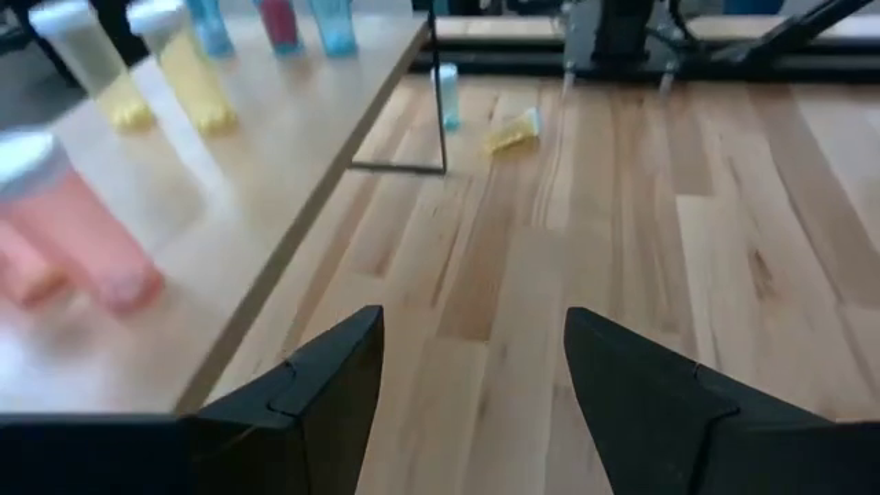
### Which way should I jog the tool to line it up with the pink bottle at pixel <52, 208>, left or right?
Left.

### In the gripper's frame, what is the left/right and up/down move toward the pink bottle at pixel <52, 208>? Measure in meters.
Left: 0.134 meters, up: 0.020 meters.

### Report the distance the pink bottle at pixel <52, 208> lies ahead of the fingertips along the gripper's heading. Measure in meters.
About 0.039 meters.

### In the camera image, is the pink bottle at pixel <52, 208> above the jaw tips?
Yes.

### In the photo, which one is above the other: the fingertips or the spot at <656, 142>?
The spot at <656, 142>.

